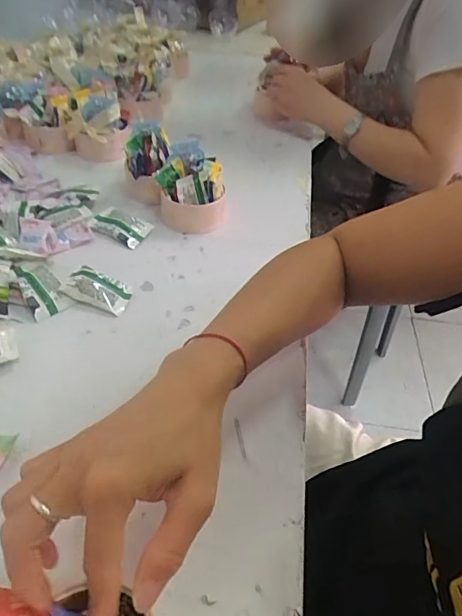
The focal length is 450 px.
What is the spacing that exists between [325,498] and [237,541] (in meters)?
0.183

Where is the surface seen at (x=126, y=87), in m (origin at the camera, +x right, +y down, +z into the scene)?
(-0.188, -0.395, 0.807)

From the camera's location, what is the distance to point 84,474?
0.225 metres

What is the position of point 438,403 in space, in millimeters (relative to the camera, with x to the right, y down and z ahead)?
(604, 278, 1310)

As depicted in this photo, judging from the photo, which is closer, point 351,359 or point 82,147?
point 82,147

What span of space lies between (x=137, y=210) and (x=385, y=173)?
447 mm

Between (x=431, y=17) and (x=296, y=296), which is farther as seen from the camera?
(x=431, y=17)

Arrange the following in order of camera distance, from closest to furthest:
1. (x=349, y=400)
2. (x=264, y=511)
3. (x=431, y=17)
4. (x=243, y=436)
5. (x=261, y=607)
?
(x=261, y=607) < (x=264, y=511) < (x=243, y=436) < (x=431, y=17) < (x=349, y=400)

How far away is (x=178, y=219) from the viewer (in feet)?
1.860

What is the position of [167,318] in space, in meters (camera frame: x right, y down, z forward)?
(-0.065, 0.010, 0.459)

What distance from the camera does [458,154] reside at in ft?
2.475

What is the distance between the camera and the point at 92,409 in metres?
0.378

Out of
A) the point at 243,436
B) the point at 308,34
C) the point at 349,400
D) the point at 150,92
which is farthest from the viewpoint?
the point at 349,400

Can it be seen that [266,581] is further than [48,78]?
No

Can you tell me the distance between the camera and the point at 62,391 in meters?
0.390

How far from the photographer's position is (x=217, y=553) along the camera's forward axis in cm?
30.2

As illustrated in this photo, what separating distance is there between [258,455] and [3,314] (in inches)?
11.40

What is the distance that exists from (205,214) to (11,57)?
1.900ft

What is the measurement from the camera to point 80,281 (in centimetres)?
46.2

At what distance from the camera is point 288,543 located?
31.0 cm

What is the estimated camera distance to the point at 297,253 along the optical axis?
401 millimetres

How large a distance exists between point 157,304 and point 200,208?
145 millimetres

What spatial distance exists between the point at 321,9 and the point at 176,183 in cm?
85.6
